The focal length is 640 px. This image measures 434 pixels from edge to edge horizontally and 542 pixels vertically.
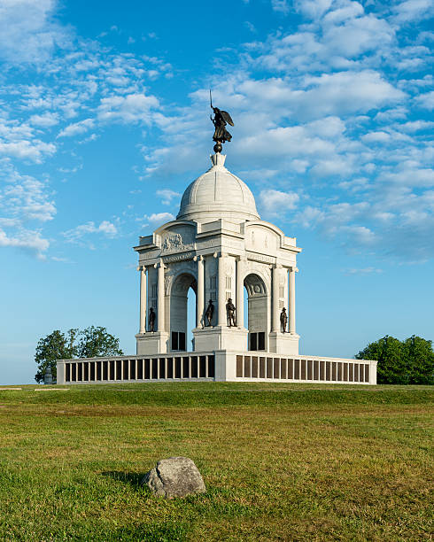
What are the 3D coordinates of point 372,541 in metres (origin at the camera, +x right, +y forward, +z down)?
(1.98, 8.20, 3.45)

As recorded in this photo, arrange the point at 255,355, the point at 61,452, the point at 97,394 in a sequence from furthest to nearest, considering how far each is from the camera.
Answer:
1. the point at 255,355
2. the point at 97,394
3. the point at 61,452

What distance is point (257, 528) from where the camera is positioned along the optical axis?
28.1 ft

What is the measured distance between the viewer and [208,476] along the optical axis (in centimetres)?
1116

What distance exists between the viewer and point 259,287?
6700cm

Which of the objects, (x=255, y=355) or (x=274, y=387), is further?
(x=255, y=355)

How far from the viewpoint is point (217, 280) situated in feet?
198

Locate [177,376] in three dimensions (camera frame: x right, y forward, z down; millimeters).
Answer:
(-3466, 56531, 9308)

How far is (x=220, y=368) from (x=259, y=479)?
4179 cm

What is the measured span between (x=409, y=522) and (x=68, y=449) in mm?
8508

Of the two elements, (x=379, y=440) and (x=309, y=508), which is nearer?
(x=309, y=508)

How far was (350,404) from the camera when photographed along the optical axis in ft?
97.3

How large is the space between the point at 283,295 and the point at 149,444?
5259 cm

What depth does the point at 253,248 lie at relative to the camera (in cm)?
6322

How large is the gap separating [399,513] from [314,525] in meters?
1.45

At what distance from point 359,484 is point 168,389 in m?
31.2

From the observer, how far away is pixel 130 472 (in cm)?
1155

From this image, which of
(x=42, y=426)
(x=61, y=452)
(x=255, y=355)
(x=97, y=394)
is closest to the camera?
(x=61, y=452)

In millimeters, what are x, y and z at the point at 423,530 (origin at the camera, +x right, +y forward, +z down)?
(2752, 8555, 3459)

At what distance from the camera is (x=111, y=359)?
61250 mm

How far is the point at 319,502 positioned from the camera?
9.74m

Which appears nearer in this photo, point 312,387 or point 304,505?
point 304,505

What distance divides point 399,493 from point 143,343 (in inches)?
2234
